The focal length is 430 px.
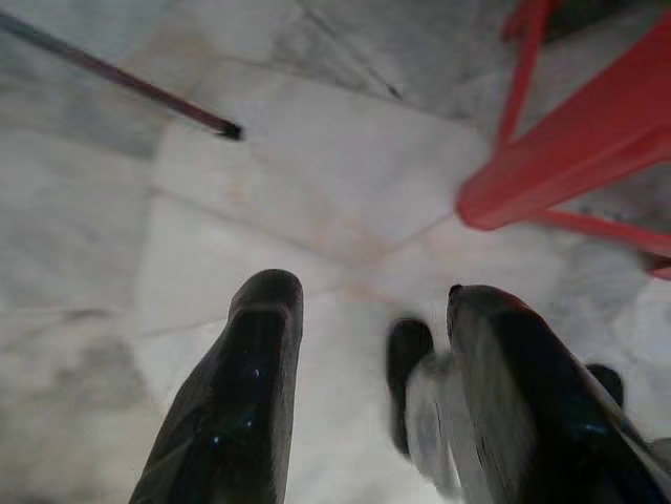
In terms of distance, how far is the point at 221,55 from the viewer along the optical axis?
2.295ft

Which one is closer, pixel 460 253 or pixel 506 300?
pixel 506 300

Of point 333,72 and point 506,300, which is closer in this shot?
point 506,300

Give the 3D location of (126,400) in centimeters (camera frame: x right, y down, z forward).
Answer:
(-32.2, 22.4, 64.7)

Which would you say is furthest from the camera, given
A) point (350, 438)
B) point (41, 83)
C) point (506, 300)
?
point (41, 83)

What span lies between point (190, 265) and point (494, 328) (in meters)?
0.634

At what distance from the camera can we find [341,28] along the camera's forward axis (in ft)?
2.242

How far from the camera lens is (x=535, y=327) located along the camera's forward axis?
0.241 ft

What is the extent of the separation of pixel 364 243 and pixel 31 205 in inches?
23.36

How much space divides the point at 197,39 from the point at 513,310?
2.571ft

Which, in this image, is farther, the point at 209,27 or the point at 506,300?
the point at 209,27

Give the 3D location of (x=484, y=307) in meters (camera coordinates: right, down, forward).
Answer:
(0.028, 0.011, 0.084)

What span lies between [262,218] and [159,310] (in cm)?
20.9

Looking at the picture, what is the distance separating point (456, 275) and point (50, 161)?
2.404 ft

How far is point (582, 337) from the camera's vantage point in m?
0.635

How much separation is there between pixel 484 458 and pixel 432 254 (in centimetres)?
57.7

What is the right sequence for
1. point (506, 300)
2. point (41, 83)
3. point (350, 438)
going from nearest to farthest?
point (506, 300) → point (350, 438) → point (41, 83)

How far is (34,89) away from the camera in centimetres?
79.8

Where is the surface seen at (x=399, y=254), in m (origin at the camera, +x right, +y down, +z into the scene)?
(0.092, 0.003, 0.647)

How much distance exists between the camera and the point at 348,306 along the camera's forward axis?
0.645 m

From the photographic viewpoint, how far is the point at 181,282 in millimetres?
655

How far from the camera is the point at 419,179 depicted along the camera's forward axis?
65.4 cm

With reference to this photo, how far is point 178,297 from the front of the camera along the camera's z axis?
2.142 ft
